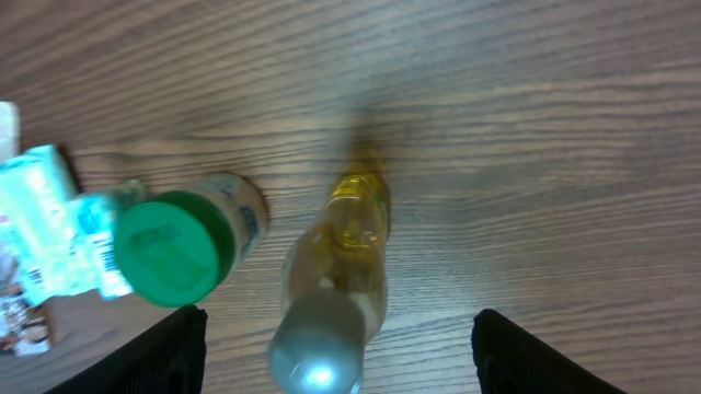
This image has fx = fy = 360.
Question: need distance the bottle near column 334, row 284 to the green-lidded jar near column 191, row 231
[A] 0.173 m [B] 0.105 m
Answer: [B]

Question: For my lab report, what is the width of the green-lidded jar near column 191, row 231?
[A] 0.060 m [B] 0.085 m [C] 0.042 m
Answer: [A]

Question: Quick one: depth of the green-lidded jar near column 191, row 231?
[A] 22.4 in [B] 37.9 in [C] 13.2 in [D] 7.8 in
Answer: [D]

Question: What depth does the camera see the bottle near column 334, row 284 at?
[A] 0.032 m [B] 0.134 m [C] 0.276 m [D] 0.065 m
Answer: [B]

